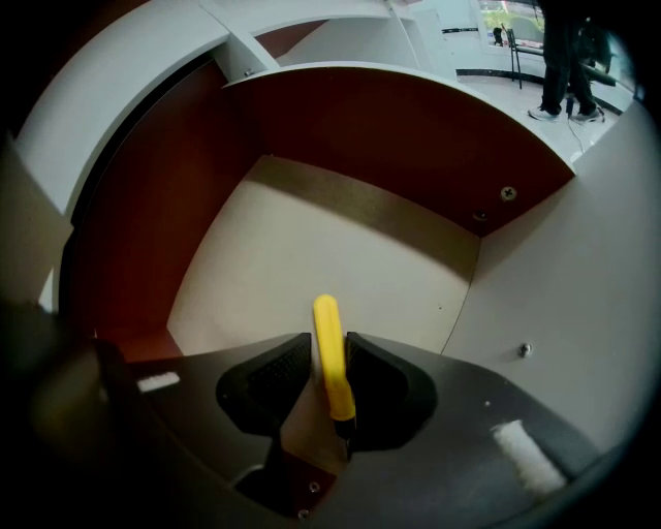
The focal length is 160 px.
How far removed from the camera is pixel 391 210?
14.2cm

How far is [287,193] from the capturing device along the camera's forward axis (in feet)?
0.526

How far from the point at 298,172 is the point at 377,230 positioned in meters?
0.113

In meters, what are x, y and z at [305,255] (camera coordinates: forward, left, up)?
(0.143, 0.025, 0.004)

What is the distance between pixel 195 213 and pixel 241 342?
0.149 meters

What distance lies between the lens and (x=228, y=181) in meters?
0.158

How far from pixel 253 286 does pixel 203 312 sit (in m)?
0.076

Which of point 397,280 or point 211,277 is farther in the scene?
point 211,277

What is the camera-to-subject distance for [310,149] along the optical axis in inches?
5.69

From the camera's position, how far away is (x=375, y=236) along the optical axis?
140 mm

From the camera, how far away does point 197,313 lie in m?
0.143

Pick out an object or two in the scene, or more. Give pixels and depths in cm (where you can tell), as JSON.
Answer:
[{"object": "yellow screwdriver", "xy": [327, 321]}, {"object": "pale drawer floor", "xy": [311, 239], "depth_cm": 14.7}]

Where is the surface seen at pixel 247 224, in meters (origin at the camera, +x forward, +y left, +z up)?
(0.158, 0.093, 0.039)

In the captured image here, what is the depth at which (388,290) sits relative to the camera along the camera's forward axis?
127mm

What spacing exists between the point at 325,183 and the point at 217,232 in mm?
140

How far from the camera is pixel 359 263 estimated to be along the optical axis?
136 mm

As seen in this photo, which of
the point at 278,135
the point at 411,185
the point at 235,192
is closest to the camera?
the point at 411,185

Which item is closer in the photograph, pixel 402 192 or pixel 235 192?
pixel 402 192
